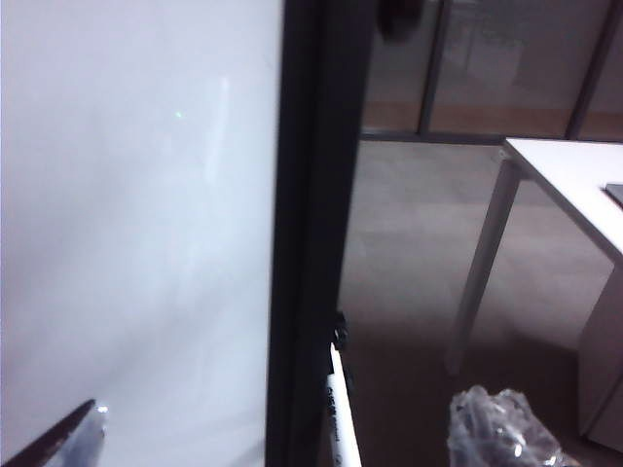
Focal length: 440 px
Q: how much to move the arm left or right and up or down so it lines up with the marker pen near column 343, row 413
A: right by 23 millimeters, down by 165 millimeters B: right by 23 millimeters, up by 165 millimeters C: left by 23 millimeters, down by 165 millimeters D: left by 23 millimeters, up by 165 millimeters
A: A: right by 23 millimeters, down by 165 millimeters
Q: How far should the end effector advance along its axis to be level with the marker pen near column 343, row 413?
A: 41 millimeters B: 119 millimeters C: 203 millimeters D: 70 millimeters
A: B: 119 millimeters
